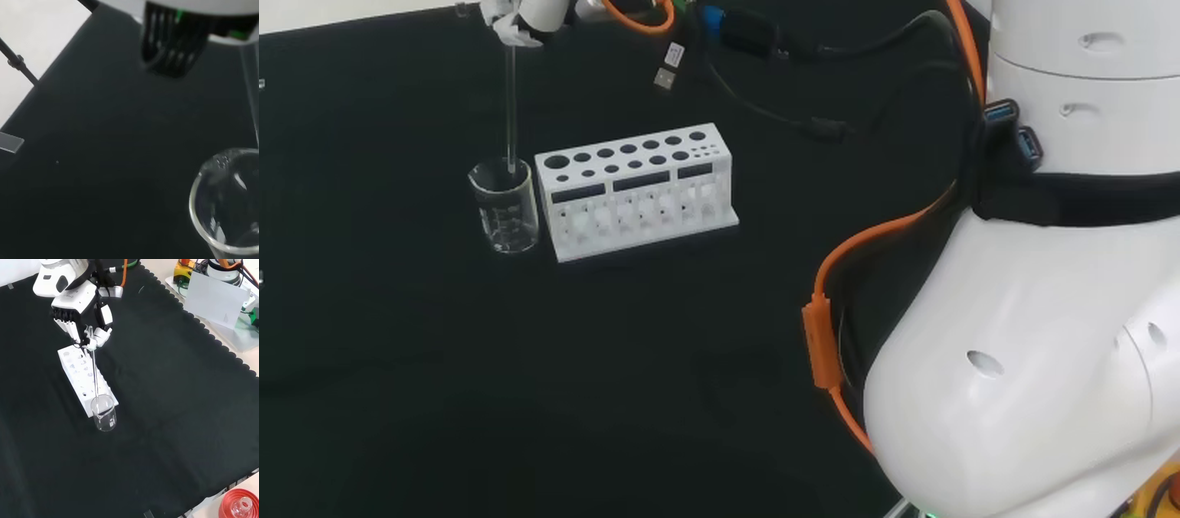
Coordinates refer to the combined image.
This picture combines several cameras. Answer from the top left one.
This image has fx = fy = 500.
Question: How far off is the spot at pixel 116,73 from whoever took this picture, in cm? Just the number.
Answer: 54.4

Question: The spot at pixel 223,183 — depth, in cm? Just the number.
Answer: 32.0

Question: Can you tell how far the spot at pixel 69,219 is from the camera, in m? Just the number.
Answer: 0.442

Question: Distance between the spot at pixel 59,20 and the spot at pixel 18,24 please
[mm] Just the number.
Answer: 192

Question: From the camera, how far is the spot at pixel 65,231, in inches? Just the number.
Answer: 17.2

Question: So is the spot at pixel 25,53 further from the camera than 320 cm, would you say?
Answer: No

